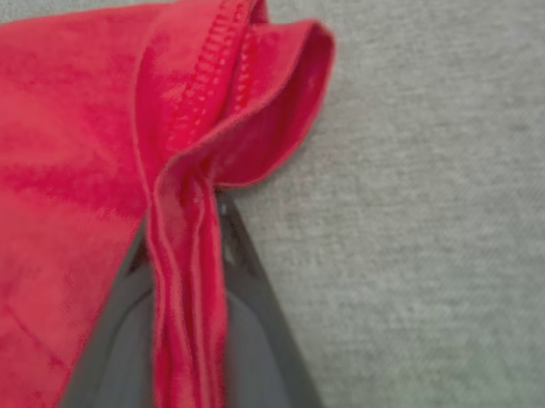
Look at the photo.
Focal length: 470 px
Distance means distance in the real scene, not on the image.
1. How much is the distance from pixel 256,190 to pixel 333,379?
40 millimetres
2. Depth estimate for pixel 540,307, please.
88 millimetres
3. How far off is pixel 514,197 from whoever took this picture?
98 millimetres
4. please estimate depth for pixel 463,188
99 millimetres
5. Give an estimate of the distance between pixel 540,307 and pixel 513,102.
45 millimetres
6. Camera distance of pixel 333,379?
83 millimetres
